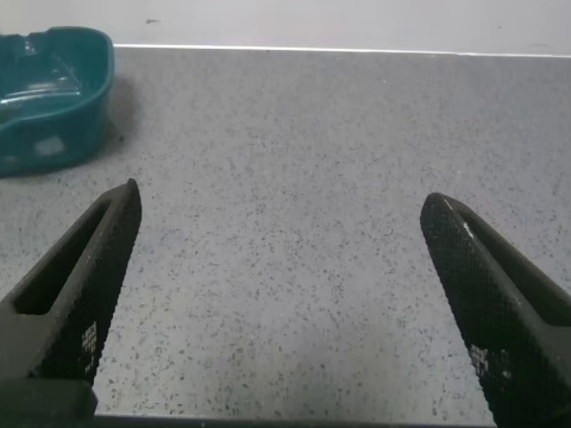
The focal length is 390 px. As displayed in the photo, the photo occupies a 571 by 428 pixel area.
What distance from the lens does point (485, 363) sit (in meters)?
0.093

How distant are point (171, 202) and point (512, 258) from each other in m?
0.313

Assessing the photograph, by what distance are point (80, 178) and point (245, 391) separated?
0.889ft

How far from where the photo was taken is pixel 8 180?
1.208ft

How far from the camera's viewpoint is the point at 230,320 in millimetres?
283

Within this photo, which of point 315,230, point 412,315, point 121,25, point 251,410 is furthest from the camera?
point 121,25

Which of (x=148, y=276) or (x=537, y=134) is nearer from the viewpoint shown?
(x=148, y=276)

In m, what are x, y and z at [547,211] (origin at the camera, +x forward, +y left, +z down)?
(0.390, -0.248, -0.003)

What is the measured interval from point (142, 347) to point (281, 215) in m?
0.166

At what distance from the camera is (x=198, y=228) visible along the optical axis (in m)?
0.342

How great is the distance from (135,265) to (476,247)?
27.3cm

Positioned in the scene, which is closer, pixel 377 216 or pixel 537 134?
pixel 377 216

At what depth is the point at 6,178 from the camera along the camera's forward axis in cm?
36.9

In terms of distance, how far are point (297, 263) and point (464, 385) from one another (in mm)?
143

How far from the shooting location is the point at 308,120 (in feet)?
1.551

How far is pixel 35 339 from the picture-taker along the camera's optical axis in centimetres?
6.6

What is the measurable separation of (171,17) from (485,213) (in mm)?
508

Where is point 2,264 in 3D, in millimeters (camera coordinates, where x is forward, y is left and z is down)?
(299, 236, 42)

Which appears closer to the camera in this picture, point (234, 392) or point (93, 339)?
point (93, 339)

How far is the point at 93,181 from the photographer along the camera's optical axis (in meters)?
0.375

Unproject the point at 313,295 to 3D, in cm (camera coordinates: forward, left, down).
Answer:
(30.4, -2.1, 6.4)

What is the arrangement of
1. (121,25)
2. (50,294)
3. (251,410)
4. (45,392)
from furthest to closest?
(121,25) > (251,410) > (50,294) > (45,392)

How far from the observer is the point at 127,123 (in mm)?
450
